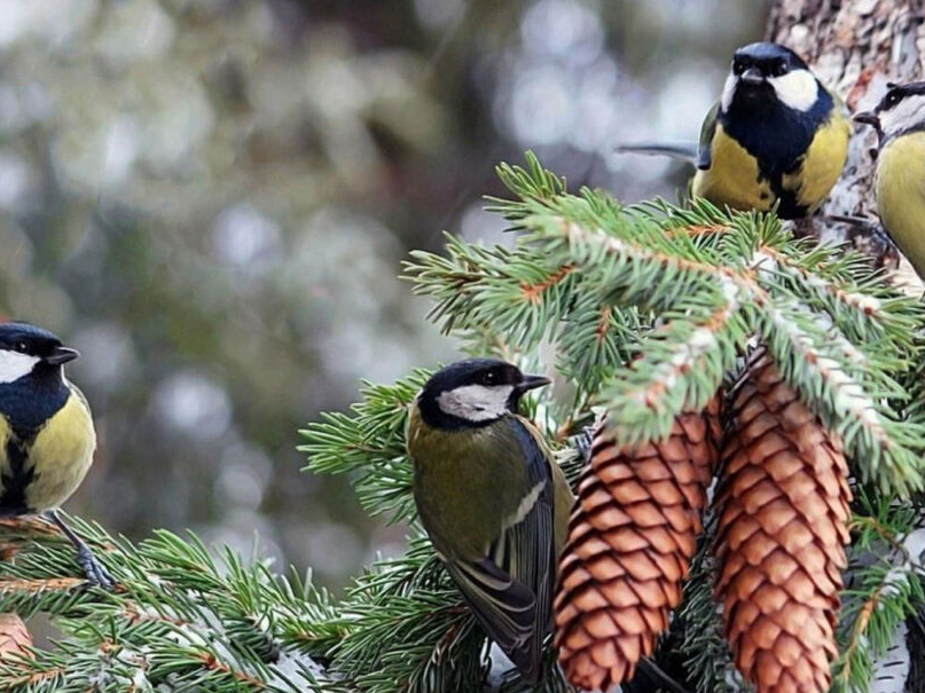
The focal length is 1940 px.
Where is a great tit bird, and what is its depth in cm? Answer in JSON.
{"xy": [492, 498], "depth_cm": 68.2}
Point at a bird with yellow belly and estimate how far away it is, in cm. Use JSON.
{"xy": [767, 136], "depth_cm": 74.6}
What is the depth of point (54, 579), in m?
0.639
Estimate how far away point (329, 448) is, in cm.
63.8
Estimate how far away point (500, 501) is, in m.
0.681
